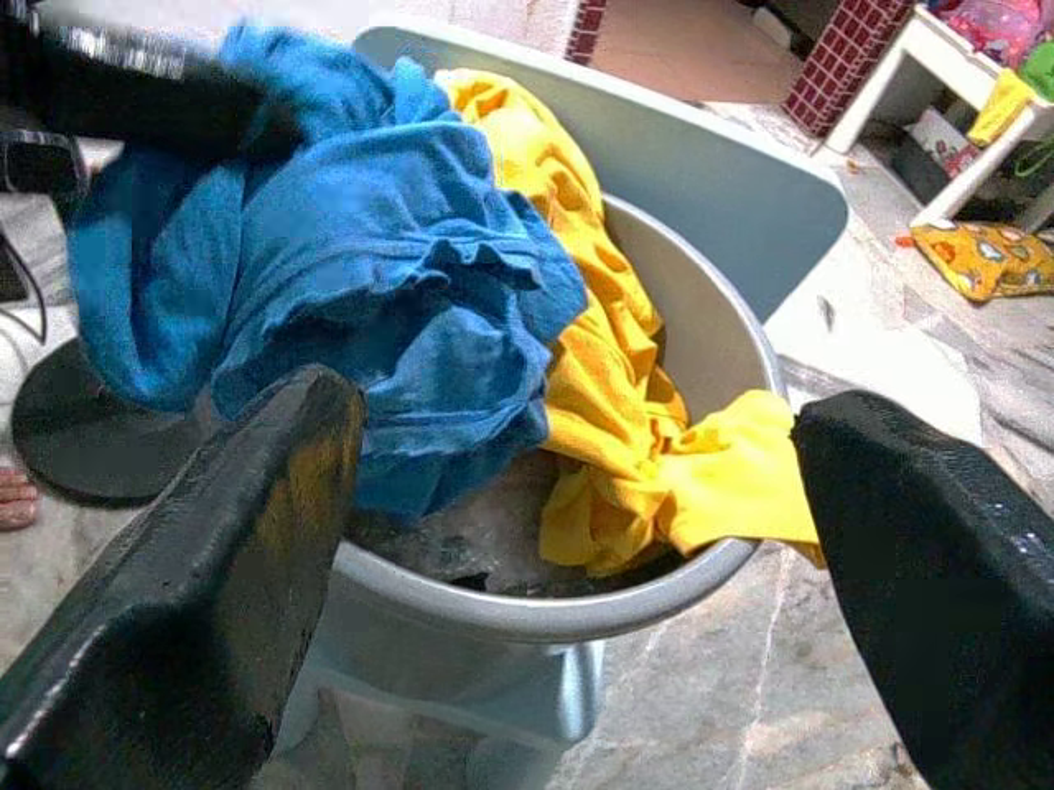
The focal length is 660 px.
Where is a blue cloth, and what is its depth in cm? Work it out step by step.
Pixel: (371, 255)
Opposite edges: (120, 161), (547, 359)
Size in pixels = √((547 - 120)² + (359 - 161)²) = 471 px
Real size ≈ 18.4 cm
Depth = focal length · real size / size in pixels = 660 · 18.4 / 471 = 25.8 cm
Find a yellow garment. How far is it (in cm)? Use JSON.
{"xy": [646, 481], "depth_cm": 35.2}
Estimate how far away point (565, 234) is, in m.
0.41
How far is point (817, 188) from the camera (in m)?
0.49
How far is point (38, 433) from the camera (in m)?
0.88
